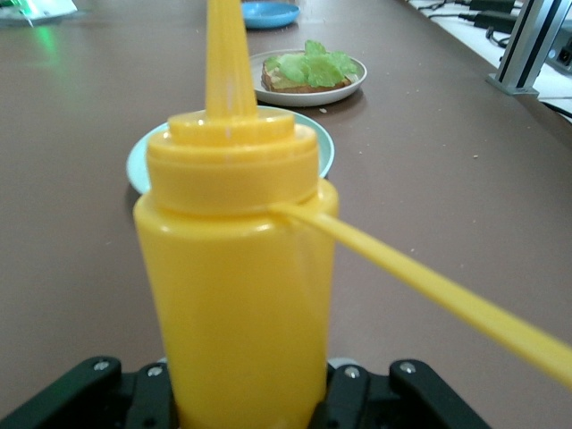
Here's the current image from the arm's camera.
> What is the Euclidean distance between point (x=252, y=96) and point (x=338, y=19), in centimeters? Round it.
Around 92cm, point to point.
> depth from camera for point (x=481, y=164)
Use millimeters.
Estimated at 362mm.
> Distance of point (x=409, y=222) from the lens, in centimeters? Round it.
About 29cm.
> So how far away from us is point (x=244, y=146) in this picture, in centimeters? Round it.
Roughly 8cm.
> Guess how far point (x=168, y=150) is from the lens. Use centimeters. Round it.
Depth: 8cm.
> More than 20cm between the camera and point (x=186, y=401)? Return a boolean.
false
